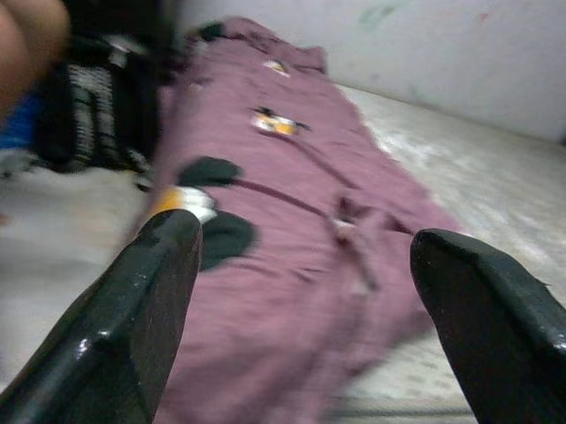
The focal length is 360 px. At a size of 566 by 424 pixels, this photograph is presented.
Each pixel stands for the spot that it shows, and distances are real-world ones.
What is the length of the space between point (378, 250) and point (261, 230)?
131 millimetres

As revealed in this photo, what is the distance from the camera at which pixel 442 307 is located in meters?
0.09

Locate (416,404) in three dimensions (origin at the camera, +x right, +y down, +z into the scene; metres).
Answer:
(0.110, 0.160, 0.292)

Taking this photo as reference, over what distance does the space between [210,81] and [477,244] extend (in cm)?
88.0

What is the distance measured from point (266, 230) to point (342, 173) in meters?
0.24

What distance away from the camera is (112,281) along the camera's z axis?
0.06 metres

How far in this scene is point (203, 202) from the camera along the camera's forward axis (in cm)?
43.3

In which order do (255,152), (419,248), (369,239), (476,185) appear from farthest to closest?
(476,185) → (255,152) → (369,239) → (419,248)

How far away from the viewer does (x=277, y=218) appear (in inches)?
16.74

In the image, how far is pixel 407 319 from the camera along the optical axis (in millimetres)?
289

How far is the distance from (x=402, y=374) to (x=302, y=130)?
0.53 metres

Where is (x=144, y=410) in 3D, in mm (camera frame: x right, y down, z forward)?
(-26, 38, 67)

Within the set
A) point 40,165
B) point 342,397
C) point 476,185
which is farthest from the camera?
point 40,165

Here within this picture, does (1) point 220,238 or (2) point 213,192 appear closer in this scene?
(1) point 220,238

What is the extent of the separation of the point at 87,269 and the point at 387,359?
0.73m

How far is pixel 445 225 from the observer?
51.3 cm

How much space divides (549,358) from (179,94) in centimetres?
109.3

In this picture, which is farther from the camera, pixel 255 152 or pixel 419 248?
pixel 255 152

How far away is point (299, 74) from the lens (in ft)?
3.78

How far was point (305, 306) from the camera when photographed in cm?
26.9

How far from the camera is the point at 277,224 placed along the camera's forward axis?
1.355ft

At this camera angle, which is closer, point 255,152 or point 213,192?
point 213,192

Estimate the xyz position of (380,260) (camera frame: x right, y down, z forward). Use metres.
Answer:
(0.085, 0.044, 0.312)
